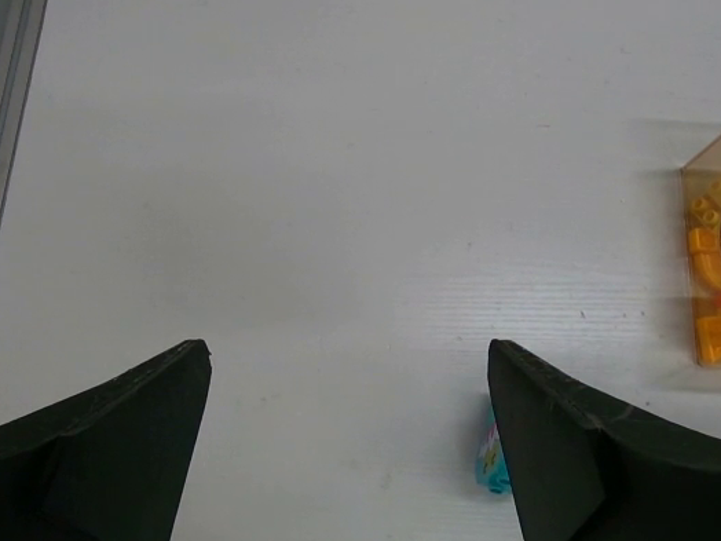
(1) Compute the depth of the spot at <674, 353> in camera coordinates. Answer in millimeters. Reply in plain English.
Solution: Relative to the camera, the spot at <674, 353> sits at a depth of 369 millimeters.
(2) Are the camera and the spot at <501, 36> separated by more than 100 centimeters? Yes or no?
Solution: no
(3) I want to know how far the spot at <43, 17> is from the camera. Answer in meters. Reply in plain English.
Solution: Seen from the camera, the spot at <43, 17> lies at a depth of 0.439 meters.
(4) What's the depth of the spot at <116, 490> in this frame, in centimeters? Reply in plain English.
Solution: Seen from the camera, the spot at <116, 490> lies at a depth of 9.4 centimeters.
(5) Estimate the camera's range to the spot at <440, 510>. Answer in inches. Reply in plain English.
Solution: Along the camera's viewing axis, the spot at <440, 510> is 13.3 inches out.
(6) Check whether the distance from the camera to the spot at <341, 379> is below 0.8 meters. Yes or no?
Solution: yes
